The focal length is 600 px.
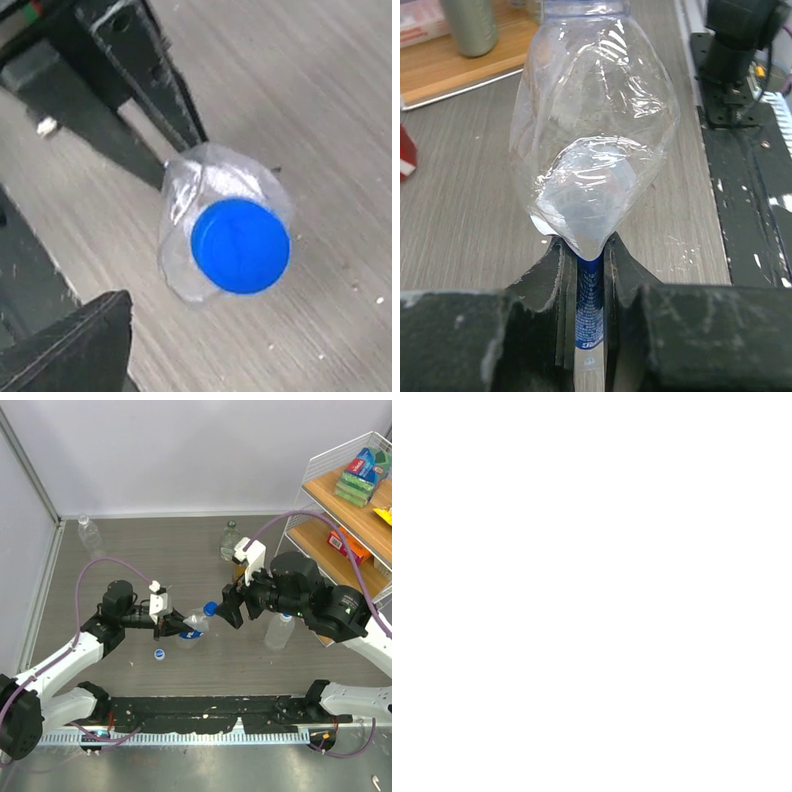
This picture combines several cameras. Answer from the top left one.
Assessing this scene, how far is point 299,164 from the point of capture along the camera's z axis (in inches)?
19.11

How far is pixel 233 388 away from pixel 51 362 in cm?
37.3

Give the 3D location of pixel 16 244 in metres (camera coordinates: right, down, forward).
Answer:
(-0.149, 0.042, 0.530)

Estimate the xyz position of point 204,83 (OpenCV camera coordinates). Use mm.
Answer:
(9, -96, 527)

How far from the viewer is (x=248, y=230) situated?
0.185 m

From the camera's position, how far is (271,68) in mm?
515

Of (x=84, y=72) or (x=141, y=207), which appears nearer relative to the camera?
(x=84, y=72)

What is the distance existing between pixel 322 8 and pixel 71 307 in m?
0.329

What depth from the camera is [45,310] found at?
50.8 cm

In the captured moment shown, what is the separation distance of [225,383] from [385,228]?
0.565ft

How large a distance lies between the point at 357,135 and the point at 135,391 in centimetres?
26.9

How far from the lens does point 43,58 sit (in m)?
0.230

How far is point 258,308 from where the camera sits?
1.519ft

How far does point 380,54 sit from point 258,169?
297 mm

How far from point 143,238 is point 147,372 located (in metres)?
0.108

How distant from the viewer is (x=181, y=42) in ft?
1.782

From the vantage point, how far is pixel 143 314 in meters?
0.486

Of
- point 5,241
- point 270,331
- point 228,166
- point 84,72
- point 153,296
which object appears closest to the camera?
point 228,166

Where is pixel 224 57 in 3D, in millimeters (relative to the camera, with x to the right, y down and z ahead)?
(26, -119, 529)

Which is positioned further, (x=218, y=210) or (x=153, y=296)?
(x=153, y=296)

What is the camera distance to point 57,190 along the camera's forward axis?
535 millimetres

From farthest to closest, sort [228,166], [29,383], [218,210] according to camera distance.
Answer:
[228,166] → [218,210] → [29,383]

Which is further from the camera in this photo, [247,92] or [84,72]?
[247,92]
